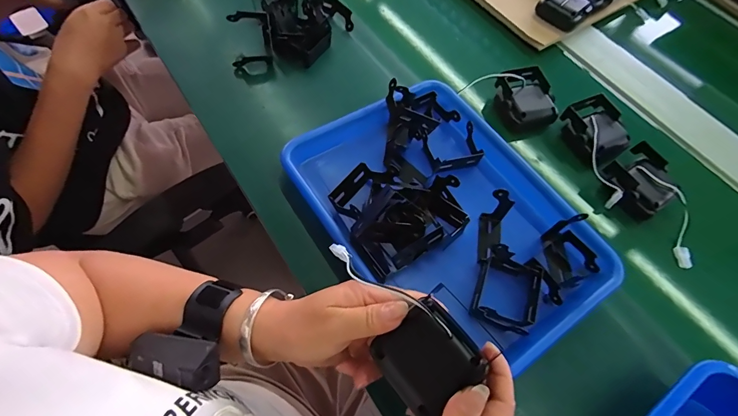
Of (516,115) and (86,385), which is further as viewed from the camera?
(516,115)

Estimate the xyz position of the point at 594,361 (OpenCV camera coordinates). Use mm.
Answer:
(287, 195, 481)

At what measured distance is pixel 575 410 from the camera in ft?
1.481

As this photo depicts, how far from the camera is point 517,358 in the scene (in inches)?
13.73

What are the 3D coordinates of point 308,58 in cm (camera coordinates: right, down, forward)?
(-8.5, -21.0, 53.2)

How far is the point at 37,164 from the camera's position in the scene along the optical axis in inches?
21.11

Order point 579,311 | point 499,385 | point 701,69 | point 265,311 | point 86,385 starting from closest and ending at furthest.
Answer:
point 86,385
point 499,385
point 265,311
point 579,311
point 701,69

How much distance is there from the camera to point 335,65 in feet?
1.900

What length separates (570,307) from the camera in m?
0.383

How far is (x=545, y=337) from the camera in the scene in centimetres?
35.9

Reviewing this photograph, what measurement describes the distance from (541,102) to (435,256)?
10.85 inches

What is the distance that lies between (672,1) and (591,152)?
2.018 ft

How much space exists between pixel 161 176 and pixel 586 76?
788 millimetres

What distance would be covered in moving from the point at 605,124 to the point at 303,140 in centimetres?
40.1

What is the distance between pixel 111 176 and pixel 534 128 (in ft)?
2.258

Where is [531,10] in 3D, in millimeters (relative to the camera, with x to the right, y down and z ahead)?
(274, -332, 636)

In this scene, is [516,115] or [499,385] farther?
[516,115]

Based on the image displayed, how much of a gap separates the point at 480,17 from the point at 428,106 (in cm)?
24.9

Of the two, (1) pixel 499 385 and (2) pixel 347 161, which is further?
(2) pixel 347 161

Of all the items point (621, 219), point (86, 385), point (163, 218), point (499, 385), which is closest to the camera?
point (86, 385)

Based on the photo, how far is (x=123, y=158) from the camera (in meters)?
0.657

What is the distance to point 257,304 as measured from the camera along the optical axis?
1.008 feet

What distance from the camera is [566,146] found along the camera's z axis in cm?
53.5
